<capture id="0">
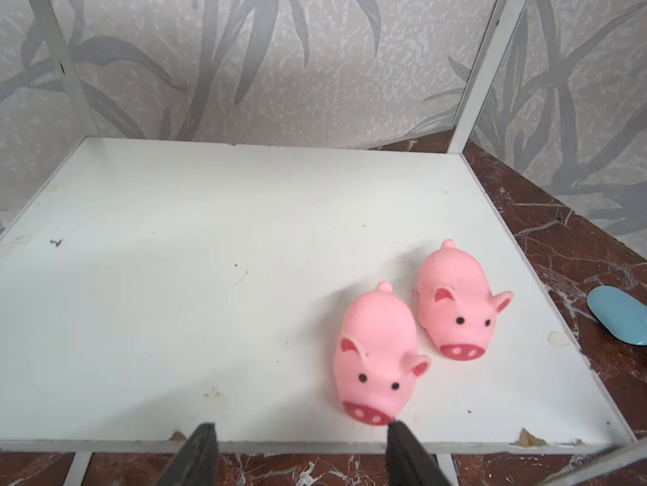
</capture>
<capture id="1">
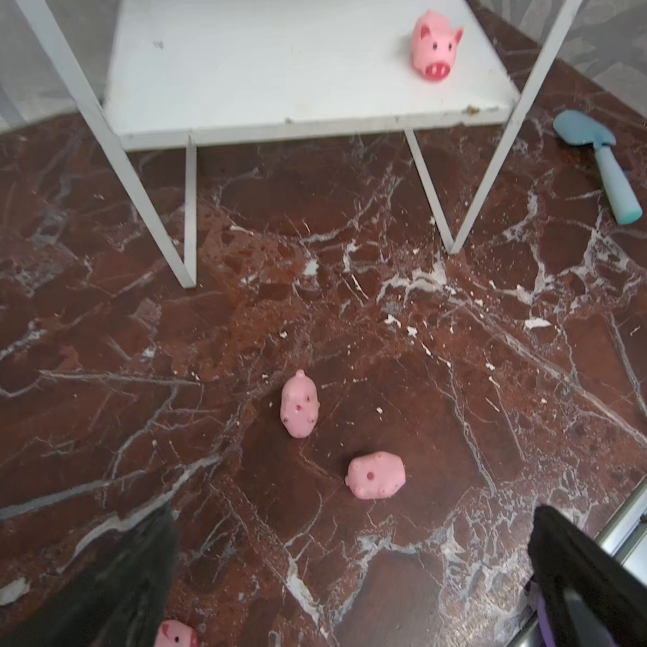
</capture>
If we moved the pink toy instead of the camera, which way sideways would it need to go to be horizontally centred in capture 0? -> Left
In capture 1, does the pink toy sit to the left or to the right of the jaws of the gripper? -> Right
